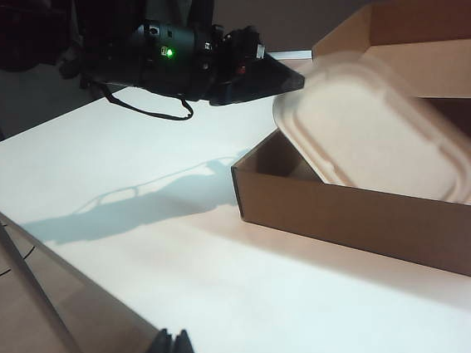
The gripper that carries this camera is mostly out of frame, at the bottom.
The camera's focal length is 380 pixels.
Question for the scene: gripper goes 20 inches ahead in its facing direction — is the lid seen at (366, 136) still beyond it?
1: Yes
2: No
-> 2
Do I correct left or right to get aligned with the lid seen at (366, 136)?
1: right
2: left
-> 1
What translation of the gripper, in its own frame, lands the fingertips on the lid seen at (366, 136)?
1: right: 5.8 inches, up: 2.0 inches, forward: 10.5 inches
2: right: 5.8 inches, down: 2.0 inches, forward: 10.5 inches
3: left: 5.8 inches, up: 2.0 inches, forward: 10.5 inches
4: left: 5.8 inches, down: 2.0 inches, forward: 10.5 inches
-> 2
